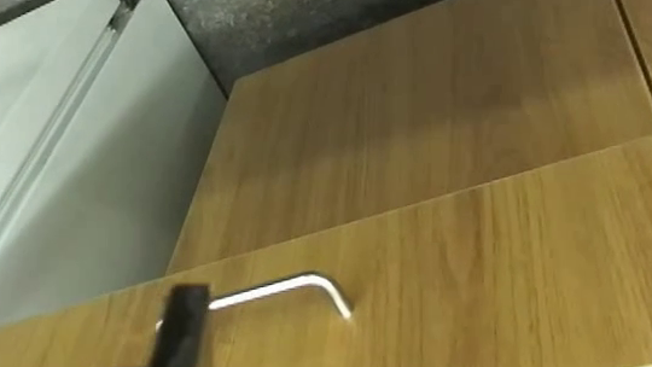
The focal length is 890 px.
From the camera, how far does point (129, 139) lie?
1.002m

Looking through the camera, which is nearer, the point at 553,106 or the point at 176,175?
the point at 553,106

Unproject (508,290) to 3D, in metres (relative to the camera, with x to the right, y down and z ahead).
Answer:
(0.084, 0.049, 0.412)

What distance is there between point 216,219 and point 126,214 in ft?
0.429

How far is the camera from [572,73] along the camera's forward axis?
80.4cm

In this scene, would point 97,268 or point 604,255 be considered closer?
point 604,255

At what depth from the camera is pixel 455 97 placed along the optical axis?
0.858 m

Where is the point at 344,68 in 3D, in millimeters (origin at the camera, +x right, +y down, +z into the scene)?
(20, -131, 1010)

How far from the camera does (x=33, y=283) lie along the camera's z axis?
77.1 centimetres

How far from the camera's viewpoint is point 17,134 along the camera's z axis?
0.810 meters

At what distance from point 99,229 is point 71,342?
369 mm

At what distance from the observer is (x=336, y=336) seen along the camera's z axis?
1.426 feet

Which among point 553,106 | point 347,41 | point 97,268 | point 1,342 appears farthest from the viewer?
point 347,41

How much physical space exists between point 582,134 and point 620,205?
12.25 inches

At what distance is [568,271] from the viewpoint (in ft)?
1.332

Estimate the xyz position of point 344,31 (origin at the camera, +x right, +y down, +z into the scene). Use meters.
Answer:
(0.024, -0.205, 1.208)

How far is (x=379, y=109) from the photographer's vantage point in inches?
35.55

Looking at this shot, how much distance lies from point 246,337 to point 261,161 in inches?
18.72

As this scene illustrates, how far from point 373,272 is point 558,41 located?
0.474 meters

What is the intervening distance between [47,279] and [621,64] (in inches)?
21.36

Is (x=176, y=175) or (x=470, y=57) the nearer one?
(x=470, y=57)

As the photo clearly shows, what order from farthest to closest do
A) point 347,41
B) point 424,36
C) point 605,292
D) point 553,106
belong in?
point 347,41 → point 424,36 → point 553,106 → point 605,292

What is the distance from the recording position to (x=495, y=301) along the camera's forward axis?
41.0 centimetres
